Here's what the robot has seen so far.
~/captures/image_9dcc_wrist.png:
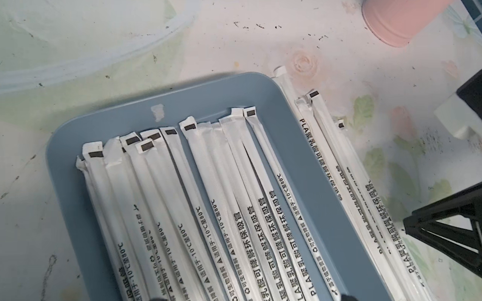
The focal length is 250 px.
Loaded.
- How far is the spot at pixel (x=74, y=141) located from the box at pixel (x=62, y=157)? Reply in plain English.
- Looks like 14 mm.
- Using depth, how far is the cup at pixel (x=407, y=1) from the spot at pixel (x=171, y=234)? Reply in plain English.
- It's about 380 mm.
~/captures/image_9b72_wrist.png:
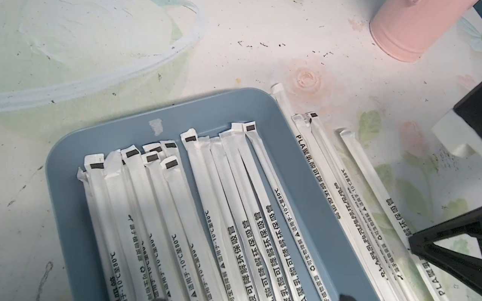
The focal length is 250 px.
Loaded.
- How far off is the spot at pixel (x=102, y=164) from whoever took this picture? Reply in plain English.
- Approximately 212 mm.
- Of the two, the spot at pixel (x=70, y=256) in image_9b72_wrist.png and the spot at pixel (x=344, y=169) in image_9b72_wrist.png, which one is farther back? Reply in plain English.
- The more distant is the spot at pixel (x=344, y=169) in image_9b72_wrist.png.
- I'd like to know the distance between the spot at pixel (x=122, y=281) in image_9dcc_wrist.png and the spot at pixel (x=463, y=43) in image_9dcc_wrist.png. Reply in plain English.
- Somewhere around 605 mm.
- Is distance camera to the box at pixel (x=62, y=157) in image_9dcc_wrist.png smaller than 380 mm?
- Yes
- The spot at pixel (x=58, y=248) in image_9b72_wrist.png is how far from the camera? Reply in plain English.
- Approximately 193 mm.
